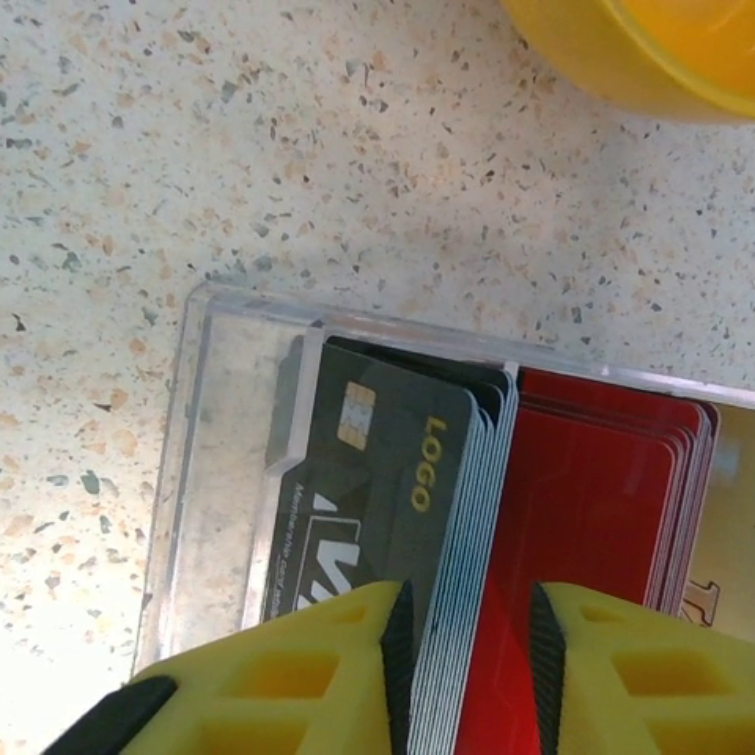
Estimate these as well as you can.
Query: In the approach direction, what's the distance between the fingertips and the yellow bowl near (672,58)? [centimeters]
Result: 4.8cm
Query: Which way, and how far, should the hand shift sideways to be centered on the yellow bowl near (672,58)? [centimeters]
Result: right 3.3cm
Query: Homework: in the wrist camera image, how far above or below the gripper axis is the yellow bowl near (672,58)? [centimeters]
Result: up 7.6cm
